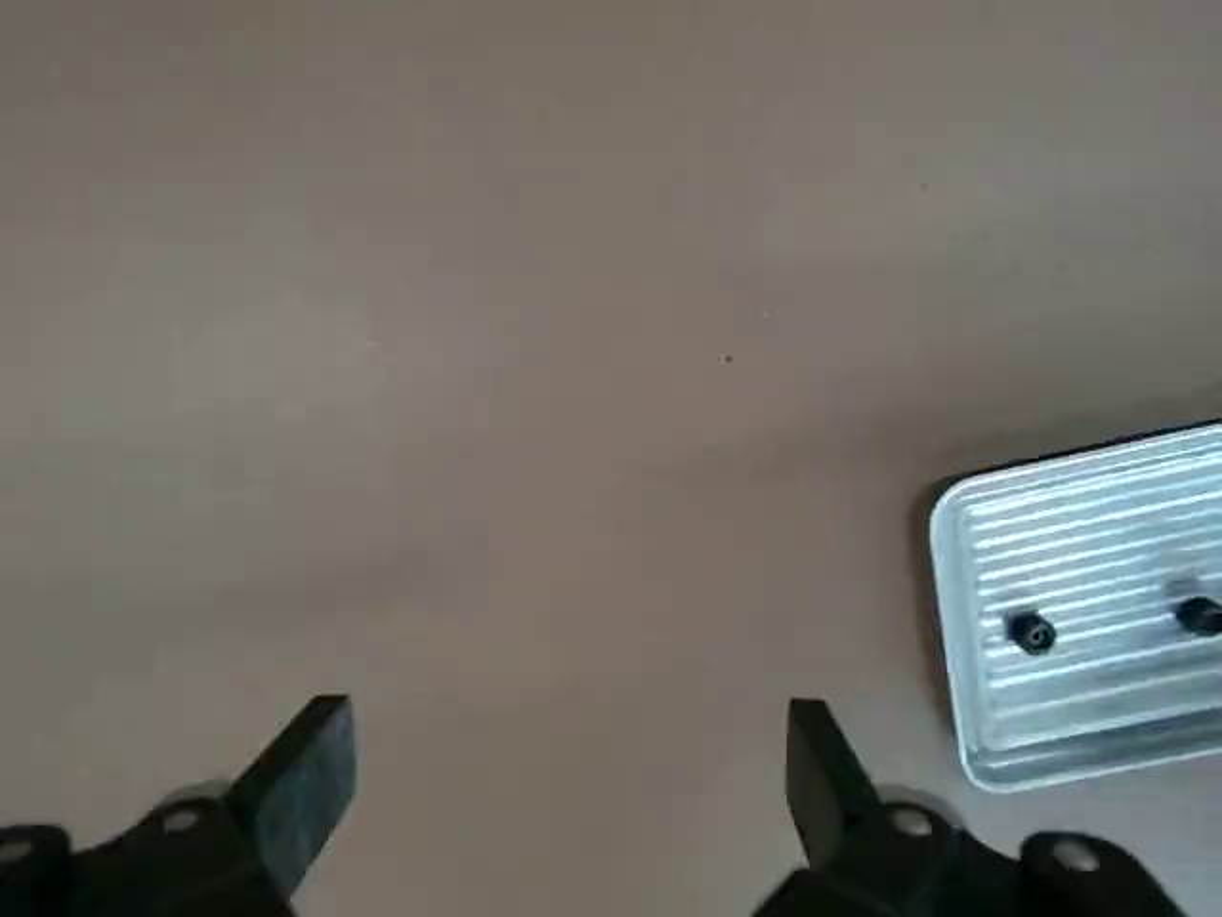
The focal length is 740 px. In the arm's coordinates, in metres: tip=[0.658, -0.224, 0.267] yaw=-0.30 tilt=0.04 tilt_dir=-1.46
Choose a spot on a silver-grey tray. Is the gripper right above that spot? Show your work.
Silver-grey tray: at (1096, 543)
Where the gripper would land: (599, 479)
Gap right in the image ≈ 0.289 m
Gap up in the image ≈ -0.040 m
Image right, in the arm's axes = (cos(yaw), sin(yaw)) = (cos(-0.30), sin(-0.30)) = (0.955, -0.296)
Image up, in the arm's axes = (-sin(yaw), cos(yaw)) = (0.296, 0.955)
Move = gap right · image right + gap up · image up = 0.289 · (0.955, -0.296) + (-0.040) · (0.296, 0.955) = (0.264, -0.124) m
New position = tip + move = (0.658, -0.224) + (0.264, -0.124) = (0.922, -0.348) m
Distance to move = √(0.264² + (-0.124)²) = 0.292 m
Lined up (within 0.02 m)? 0.292 ≥ 0.02, so no
